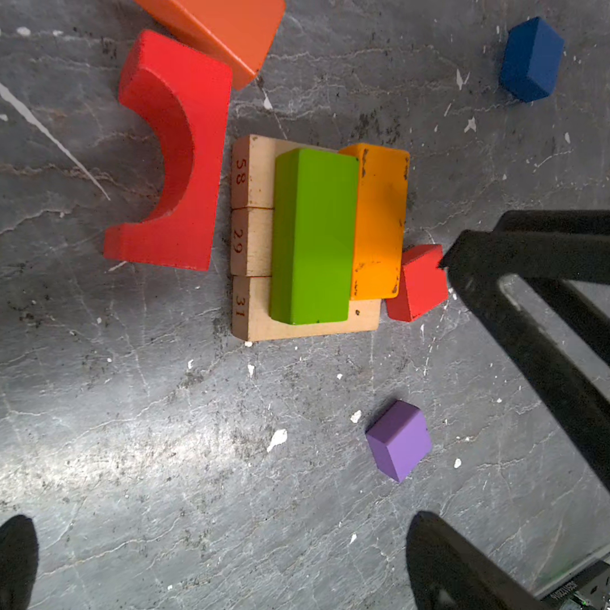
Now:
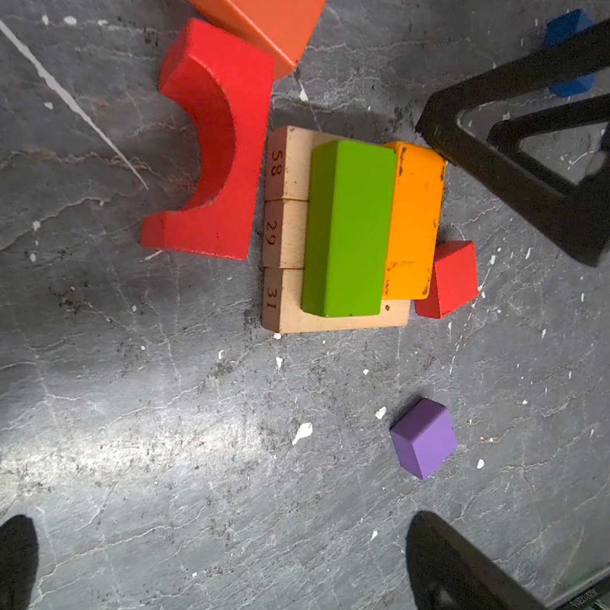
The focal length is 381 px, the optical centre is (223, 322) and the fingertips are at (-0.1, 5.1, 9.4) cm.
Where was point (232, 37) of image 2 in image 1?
[188, 48]
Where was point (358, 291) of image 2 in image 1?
[325, 297]
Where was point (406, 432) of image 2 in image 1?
[381, 435]
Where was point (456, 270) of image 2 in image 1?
[426, 274]
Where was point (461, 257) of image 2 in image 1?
[430, 260]
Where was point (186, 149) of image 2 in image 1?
[148, 159]
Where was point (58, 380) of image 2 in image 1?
[21, 396]
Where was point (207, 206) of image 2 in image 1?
[166, 217]
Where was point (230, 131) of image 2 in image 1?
[188, 142]
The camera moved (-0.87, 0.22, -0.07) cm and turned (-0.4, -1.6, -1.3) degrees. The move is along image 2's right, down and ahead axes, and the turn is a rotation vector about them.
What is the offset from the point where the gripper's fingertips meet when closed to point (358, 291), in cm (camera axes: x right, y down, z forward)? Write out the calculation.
Same point in image 1: (325, 297)
Lens distortion: small
With the camera's turn undone = (325, 297) rotated by (0.4, 1.6, 1.3) degrees = (337, 297)
Parallax in x = 337 - 358 = -21 px
Pixels from centre = 337 - 223 = 114 px
Depth = (focal length * move right - pixels from centre * move ahead) / parallax = (381 * (-0.87) - 114 * (-0.07)) / (-21) = (-331.47 - (-7.98)) / (-21) = -323.49 / (-21) = 15.4 cm
Right of the camera = (x - centre x) * depth / focal length = (358 - 223) * 15.4 / 381 = 5.5 cm
Down from the camera = (y - centre y) * depth / focal length = (291 - 322) * 15.4 / 381 = -1.3 cm
From the fingertips = (right, down, depth) - fingertips = (5.5, -1.3, 15.4) - (-0.1, 5.1, 9.4) = (5.6, -6.4, 6.0) cm
Would closing now pinch that exact spot? no
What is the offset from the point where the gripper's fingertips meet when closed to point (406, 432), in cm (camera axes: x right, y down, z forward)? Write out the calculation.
Same point in image 1: (381, 435)
Lens distortion: small
With the camera's turn undone = (381, 435) rotated by (0.4, 1.6, 1.3) degrees = (391, 437)
Parallax in x = 391 - 406 = -15 px
Pixels from centre = 391 - 223 = 168 px
Depth = (focal length * move right - pixels from centre * move ahead) / parallax = (381 * (-0.87) - 168 * (-0.07)) / (-15) = (-331.47 - (-11.76)) / (-15) = -319.71 / (-15) = 21.3 cm
Right of the camera: about 10.3 cm
Down from the camera: about 5.8 cm
From the fingertips = (right, down, depth) - fingertips = (10.3, 5.8, 21.3) - (-0.1, 5.1, 9.4) = (10.4, 0.7, 11.9) cm
Would closing now pinch that exact spot? no
